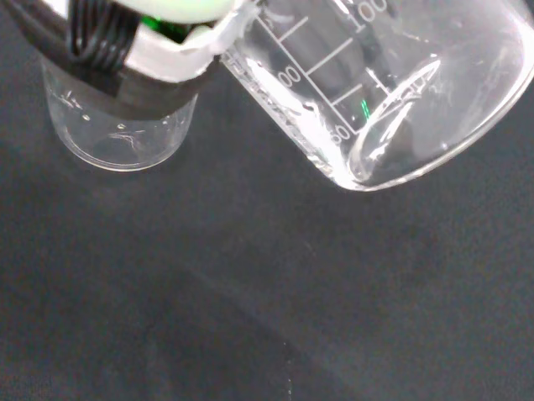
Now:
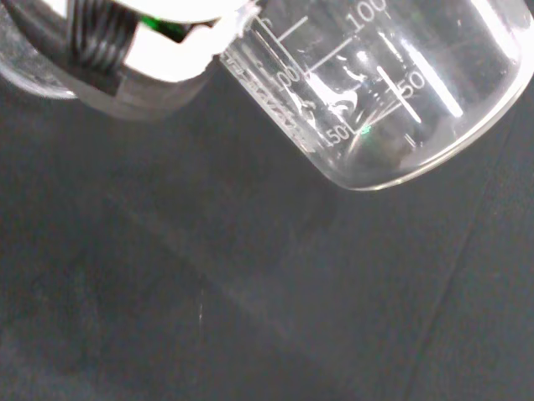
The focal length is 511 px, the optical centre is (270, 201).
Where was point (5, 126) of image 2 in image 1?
[76, 204]
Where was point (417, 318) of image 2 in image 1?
out of view
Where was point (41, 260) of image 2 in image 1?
[111, 332]
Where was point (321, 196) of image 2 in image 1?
[423, 245]
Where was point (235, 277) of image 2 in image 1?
[328, 343]
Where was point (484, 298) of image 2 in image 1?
out of view
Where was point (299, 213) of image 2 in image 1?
[398, 266]
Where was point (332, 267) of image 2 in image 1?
[452, 328]
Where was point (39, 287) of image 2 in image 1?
[109, 362]
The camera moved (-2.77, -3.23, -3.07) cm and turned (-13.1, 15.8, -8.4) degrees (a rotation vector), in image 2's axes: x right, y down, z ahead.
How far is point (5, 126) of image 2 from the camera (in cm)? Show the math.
Same point in image 1: (76, 204)
Lens distortion: small
With the camera's turn undone = (76, 204) rotated by (13.1, -15.8, 8.4) degrees = (-109, 29)
Shift in x = -109 − 5 = -114 px
Pixels from centre = -109 − 270 = -379 px
Depth = (focal length × move right − pixels from centre × move ahead) ÷ shift = (511 × (-2.77) − (-379) × (-3.07)) ÷ (-114) = (-1415.47 − 1163.53) ÷ (-114) = -2579 ÷ (-114) = 22.6 cm
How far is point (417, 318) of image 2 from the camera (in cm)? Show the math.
Same point in image 1: out of view, so can't triangulate
Depth ≈ 35.7 cm
